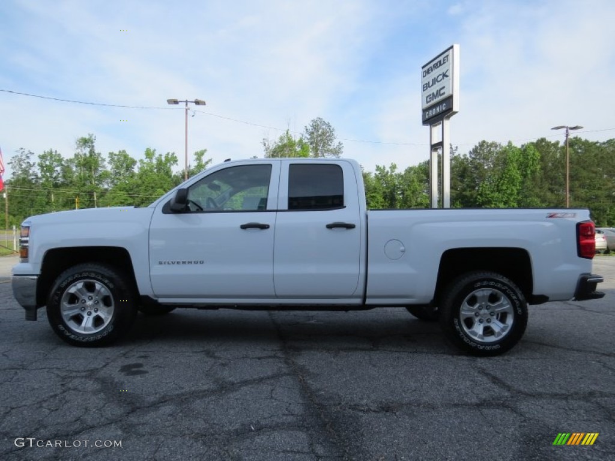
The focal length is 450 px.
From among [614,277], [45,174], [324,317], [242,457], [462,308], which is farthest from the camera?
[45,174]

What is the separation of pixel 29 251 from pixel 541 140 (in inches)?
3030

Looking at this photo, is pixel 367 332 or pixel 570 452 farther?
pixel 367 332

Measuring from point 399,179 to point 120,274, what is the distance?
46.9 m

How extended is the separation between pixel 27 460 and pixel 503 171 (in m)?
67.1

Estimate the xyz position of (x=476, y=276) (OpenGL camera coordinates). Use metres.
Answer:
(1.61, -0.44, -4.26)

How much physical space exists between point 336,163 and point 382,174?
148 feet

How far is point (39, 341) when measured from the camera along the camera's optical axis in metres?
4.79

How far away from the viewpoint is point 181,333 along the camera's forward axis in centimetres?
524

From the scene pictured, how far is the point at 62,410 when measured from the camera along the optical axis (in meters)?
2.97

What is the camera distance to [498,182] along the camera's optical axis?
6156cm

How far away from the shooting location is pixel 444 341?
492 cm

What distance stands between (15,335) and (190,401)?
314 cm

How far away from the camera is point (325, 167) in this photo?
465cm

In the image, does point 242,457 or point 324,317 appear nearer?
point 242,457

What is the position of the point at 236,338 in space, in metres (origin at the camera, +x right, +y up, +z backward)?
(-0.79, -1.20, -4.99)

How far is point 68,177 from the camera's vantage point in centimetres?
6900

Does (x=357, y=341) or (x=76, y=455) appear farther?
(x=357, y=341)

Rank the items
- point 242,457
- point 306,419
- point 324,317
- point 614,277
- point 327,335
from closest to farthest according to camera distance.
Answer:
point 242,457 → point 306,419 → point 327,335 → point 324,317 → point 614,277

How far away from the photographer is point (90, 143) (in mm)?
70812

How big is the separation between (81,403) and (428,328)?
397cm

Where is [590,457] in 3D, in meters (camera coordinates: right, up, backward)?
(1.52, -1.22, -2.39)

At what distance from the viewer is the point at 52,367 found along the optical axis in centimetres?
388
